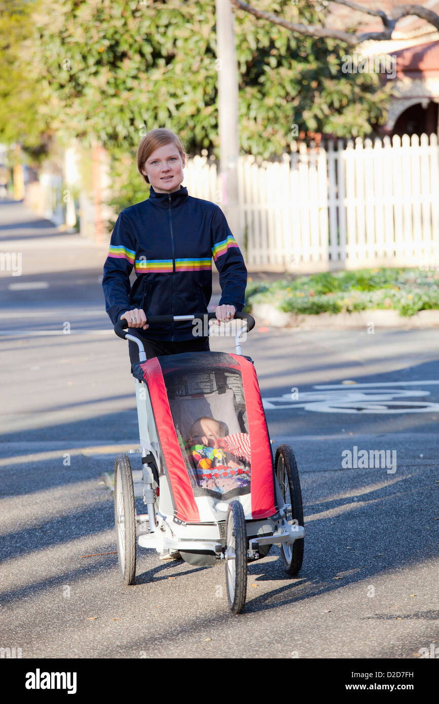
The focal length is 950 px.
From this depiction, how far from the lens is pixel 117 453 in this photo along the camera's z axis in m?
6.60

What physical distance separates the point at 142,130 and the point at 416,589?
48.6ft

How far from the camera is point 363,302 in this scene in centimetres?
1238

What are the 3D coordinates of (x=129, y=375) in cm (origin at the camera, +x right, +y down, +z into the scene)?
(-91, 23, 949)

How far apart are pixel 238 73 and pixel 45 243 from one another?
1123 centimetres

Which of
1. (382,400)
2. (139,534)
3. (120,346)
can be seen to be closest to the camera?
(139,534)

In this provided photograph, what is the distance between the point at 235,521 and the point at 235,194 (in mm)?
10572

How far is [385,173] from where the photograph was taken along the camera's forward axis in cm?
1791

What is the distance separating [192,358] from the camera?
4.05 m

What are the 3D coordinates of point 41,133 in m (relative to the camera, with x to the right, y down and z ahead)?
(-7.60, -9.31, 40.38)

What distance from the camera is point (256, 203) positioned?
1805 cm

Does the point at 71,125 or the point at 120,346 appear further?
the point at 71,125

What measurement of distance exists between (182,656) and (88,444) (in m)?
3.58

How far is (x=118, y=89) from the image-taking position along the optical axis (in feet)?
59.3

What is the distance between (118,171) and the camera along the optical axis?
22062mm

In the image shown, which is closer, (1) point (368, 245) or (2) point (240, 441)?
(2) point (240, 441)

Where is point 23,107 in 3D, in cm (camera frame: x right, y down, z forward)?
(-779, -972, 3762)

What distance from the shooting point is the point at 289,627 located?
12.2 ft

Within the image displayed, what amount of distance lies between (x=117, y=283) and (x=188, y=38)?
14.2 meters

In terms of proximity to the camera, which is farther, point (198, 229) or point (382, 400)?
point (382, 400)

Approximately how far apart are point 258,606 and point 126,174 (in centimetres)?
1879

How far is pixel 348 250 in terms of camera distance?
18.1m

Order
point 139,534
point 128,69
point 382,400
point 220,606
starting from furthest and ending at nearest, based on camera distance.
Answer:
point 128,69
point 382,400
point 139,534
point 220,606
